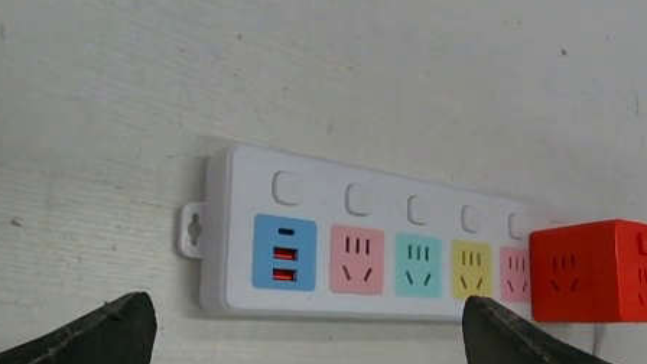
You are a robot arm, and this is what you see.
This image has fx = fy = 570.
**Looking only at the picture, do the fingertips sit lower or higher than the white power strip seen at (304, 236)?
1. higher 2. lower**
2. lower

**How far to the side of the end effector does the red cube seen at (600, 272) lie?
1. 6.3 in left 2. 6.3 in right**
2. 6.3 in right

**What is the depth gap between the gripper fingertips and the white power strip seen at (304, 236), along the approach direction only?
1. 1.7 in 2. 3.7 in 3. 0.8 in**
2. 3.7 in

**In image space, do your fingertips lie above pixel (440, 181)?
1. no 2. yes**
1. no

